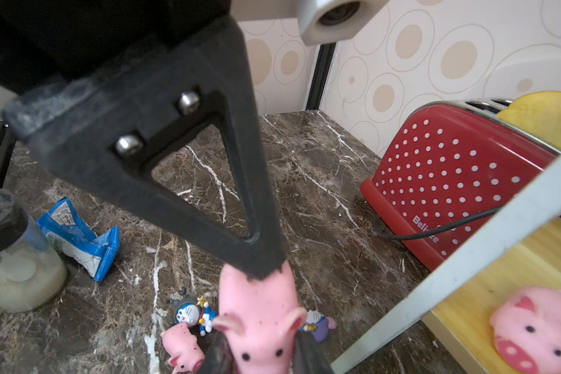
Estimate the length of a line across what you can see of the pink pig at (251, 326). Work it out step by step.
True span: about 3.1 cm
Opposite edges: (216, 328), (303, 324)
Span in the image = sqrt((303 - 216)^2 + (328 - 324)^2) = 87 px
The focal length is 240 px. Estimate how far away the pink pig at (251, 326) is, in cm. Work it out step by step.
Distance from the camera = focal length * true span / span in the image = 240 * 3.1 / 87 = 8.6 cm
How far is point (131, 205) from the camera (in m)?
0.07
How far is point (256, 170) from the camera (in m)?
0.09
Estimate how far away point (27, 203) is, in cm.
35.0
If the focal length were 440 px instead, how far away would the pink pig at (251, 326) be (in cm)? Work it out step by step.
Distance from the camera = focal length * true span / span in the image = 440 * 3.1 / 87 = 15.7 cm
